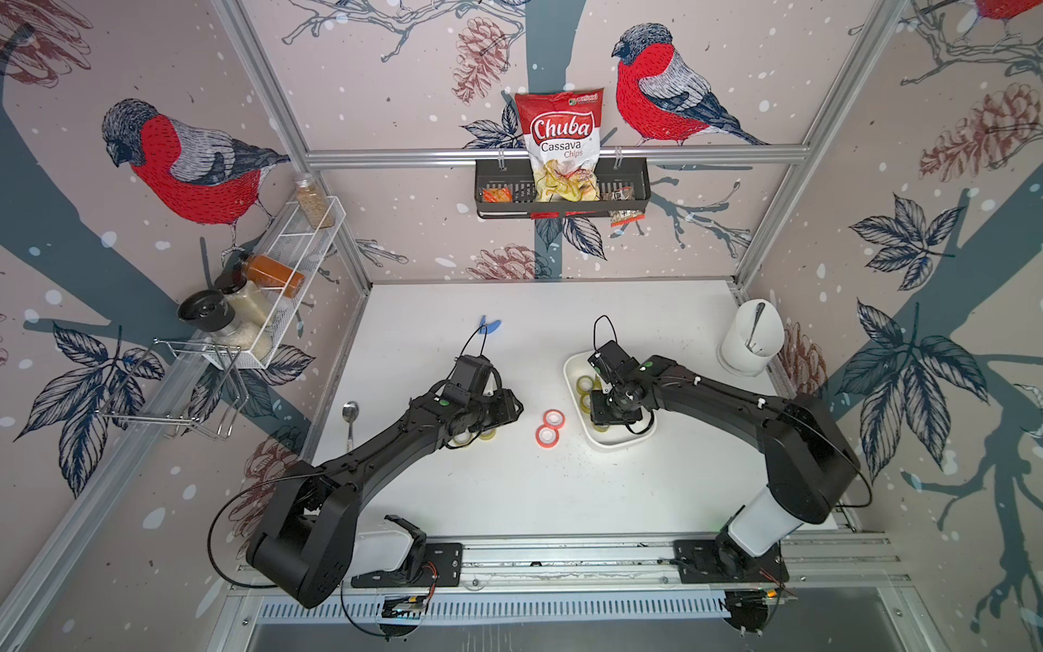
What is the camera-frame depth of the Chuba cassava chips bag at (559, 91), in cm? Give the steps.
Opposite edges: (515, 94), (603, 88)
Real size ≈ 18.2 cm
Size in the image = √((603 − 515)² + (94 − 88)²) = 88 px
Focal length ≈ 390 px
Distance = focal length × real size ÷ size in the image = 390 × 18.2 ÷ 88 = 80.7 cm
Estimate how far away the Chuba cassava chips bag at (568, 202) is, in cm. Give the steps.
Opposite edges: (538, 202), (598, 201)
Real size ≈ 13.6 cm
Size in the image = √((598 − 538)² + (202 − 201)²) = 60 px
Distance = focal length × real size ÷ size in the image = 390 × 13.6 ÷ 60 = 88.4 cm
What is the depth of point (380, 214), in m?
1.087
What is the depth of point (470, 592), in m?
0.722
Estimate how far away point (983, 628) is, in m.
0.618
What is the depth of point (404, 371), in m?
1.047
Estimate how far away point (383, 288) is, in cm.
123.6
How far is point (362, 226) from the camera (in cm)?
111.3
